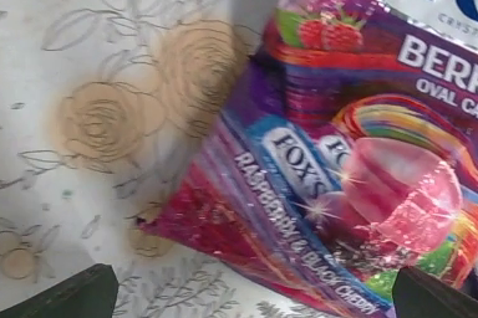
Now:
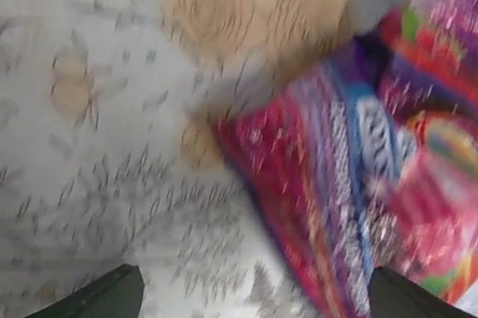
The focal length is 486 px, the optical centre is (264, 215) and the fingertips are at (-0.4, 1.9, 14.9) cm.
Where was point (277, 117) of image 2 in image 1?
[190, 195]
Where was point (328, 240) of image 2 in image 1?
[297, 275]
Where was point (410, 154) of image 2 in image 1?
[345, 154]
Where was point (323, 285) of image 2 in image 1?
[322, 302]
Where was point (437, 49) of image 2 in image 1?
[328, 36]
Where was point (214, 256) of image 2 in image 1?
out of view
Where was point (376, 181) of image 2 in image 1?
[314, 204]
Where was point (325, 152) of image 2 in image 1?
[251, 203]
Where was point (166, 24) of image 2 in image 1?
[65, 160]
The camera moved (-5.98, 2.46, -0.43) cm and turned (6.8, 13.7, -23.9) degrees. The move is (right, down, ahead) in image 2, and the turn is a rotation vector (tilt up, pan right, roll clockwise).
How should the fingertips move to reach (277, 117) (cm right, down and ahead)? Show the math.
Same point in image 1: (190, 195)
Lens distortion: small
Without the rotation = (190, 195) rotated by (-6.8, -13.7, 23.9) degrees = (71, 197)
Parallax in x = 71 - 277 = -206 px
Pixels from centre = 71 - 264 = -193 px
Depth = (focal length × move right - pixels from centre × move ahead) / parallax = (486 × (-5.98) - (-193) × (-0.43)) / (-206) = (-2906.28 - 82.99) / (-206) = -2989.27 / (-206) = 14.5 cm
Right of the camera = (x - centre x) × depth / focal length = (277 - 264) × 14.5 / 486 = 0.4 cm
Down from the camera = (y - centre y) × depth / focal length = (117 - 215) × 14.5 / 486 = -2.9 cm
Offset = (right, down, depth) - fingertips = (0.4, -2.9, 14.5) - (-0.4, 1.9, 14.9) = (0.8, -4.8, -0.4) cm
Between the fingers? no
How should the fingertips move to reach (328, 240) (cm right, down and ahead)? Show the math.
Same point in image 1: (297, 275)
Lens distortion: small
Without the rotation = (297, 275) rotated by (-6.8, -13.7, 23.9) degrees = (142, 319)
Parallax in x = 142 - 328 = -186 px
Pixels from centre = 142 - 264 = -122 px
Depth = (focal length × move right - pixels from centre × move ahead) / parallax = (486 × (-5.98) - (-122) × (-0.43)) / (-186) = (-2906.28 - 52.46) / (-186) = -2958.74 / (-186) = 15.9 cm
Right of the camera = (x - centre x) × depth / focal length = (328 - 264) × 15.9 / 486 = 2.1 cm
Down from the camera = (y - centre y) × depth / focal length = (240 - 215) × 15.9 / 486 = 0.8 cm
Offset = (right, down, depth) - fingertips = (2.1, 0.8, 15.9) - (-0.4, 1.9, 14.9) = (2.5, -1.1, 1.0) cm
Between the fingers? maybe
